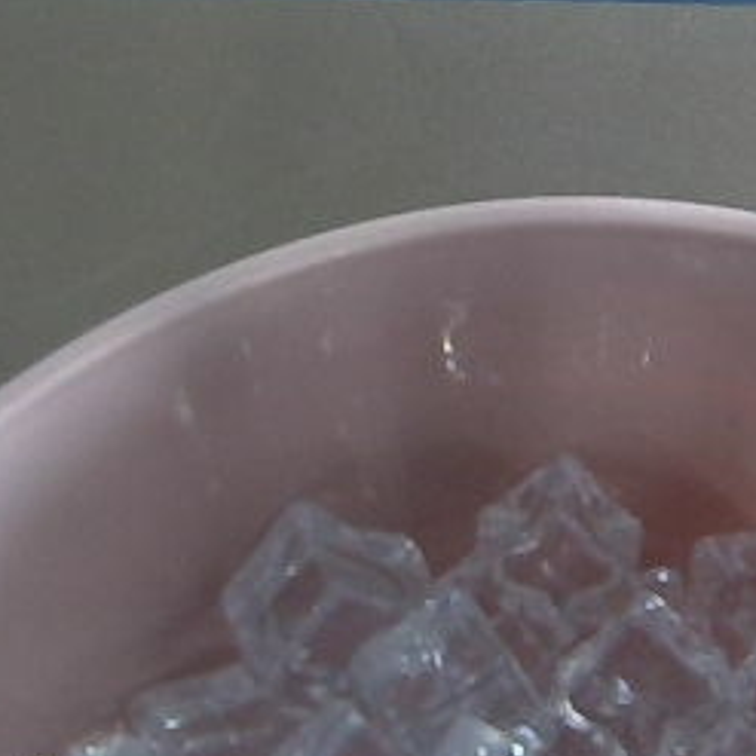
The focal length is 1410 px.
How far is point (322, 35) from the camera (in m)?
0.28
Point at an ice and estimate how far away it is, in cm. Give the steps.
Pixel: (325, 580)
Edge pixels: (243, 654), (378, 534)
Size in the image = sqrt((378 - 243)**2 + (654 - 534)**2) = 181 px
True size ~ 2.4 cm
Distance from the camera = focal length * true size / size in the image = 1410 * 2.4 / 181 = 18.7 cm
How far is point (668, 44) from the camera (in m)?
0.28
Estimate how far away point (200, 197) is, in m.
0.27
